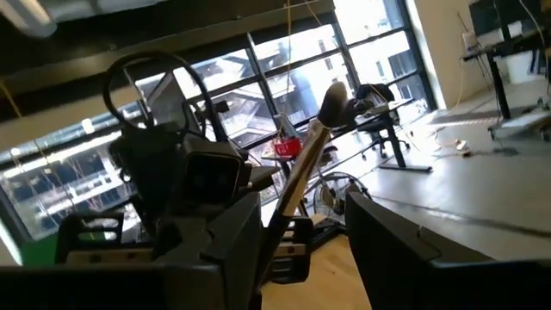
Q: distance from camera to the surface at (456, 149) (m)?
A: 3.09
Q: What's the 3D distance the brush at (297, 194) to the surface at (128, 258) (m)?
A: 0.14
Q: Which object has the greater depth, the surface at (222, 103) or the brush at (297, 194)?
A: surface at (222, 103)
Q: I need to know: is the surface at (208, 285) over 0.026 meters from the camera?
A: Yes.
